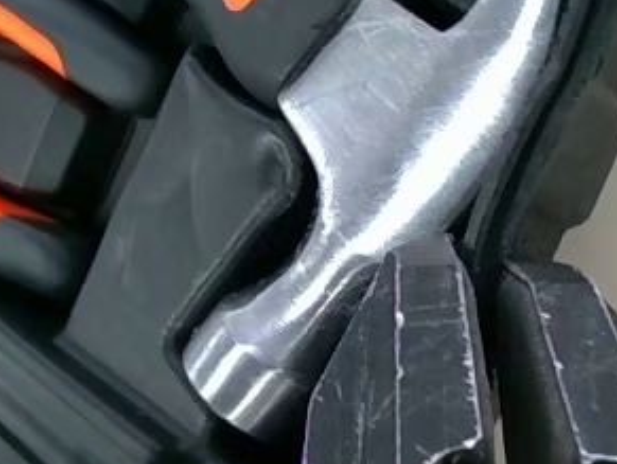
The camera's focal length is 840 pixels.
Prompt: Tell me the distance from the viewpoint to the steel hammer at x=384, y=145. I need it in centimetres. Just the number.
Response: 11.1

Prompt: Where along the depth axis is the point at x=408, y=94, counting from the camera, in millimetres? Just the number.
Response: 111

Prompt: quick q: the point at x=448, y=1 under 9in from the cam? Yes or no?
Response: Yes.

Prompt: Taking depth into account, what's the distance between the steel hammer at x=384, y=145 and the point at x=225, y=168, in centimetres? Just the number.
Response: 3.3

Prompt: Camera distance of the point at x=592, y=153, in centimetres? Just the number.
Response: 10.4

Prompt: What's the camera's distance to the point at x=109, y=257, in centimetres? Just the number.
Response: 14.6

